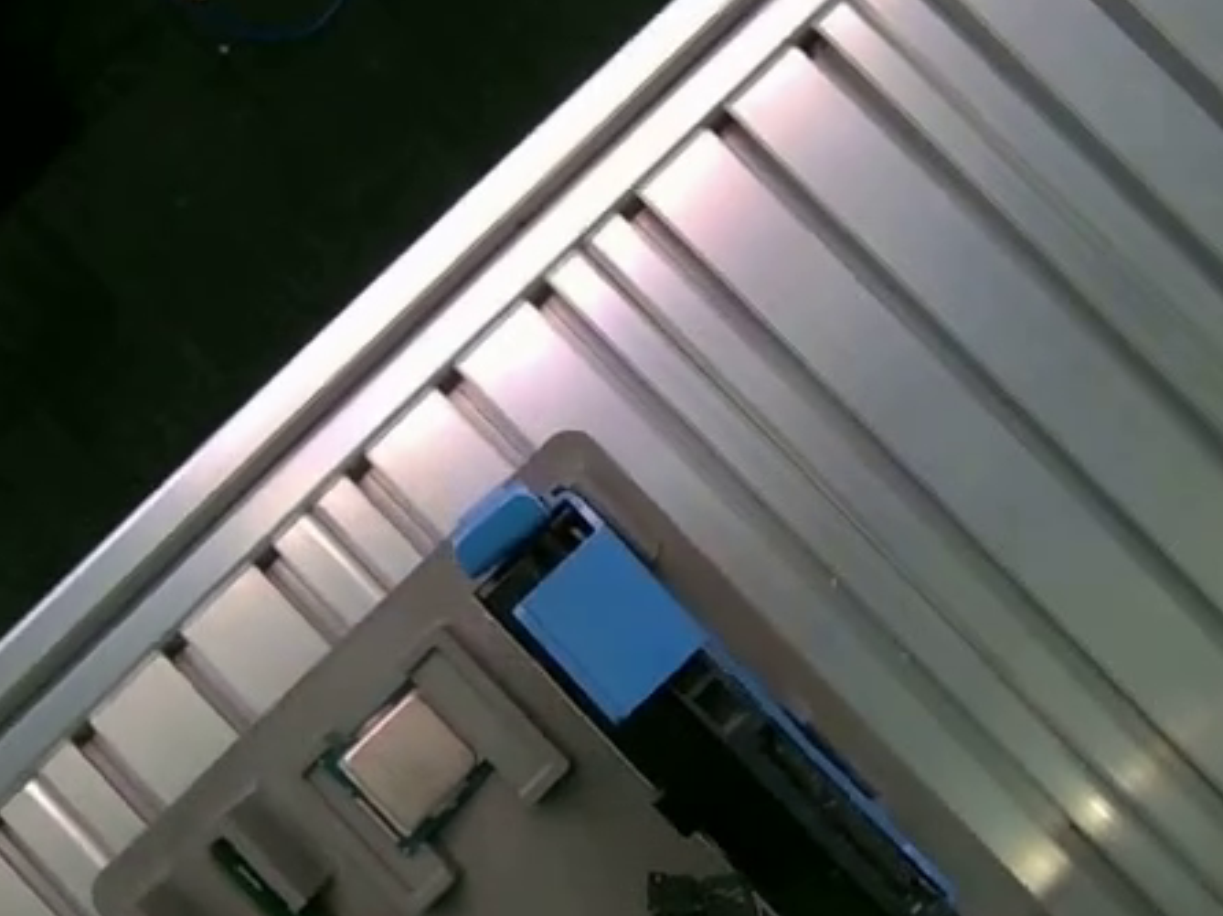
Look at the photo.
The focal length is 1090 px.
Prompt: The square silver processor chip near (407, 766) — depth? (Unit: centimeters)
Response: Maybe 31.6 centimeters.

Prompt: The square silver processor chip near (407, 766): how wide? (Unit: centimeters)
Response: Around 3.2 centimeters across.

